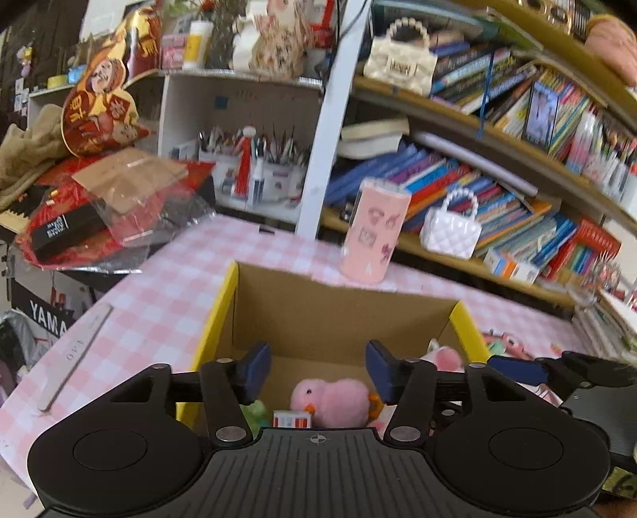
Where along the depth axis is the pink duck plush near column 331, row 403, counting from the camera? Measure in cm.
24.7 cm.
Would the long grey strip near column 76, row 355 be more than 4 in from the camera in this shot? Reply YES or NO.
YES.
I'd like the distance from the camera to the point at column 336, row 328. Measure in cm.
31.0 cm.
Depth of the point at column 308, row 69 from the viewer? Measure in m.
0.504 m.
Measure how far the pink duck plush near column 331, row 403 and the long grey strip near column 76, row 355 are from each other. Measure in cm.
28.9 cm.
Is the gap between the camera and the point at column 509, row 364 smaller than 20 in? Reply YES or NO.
YES.
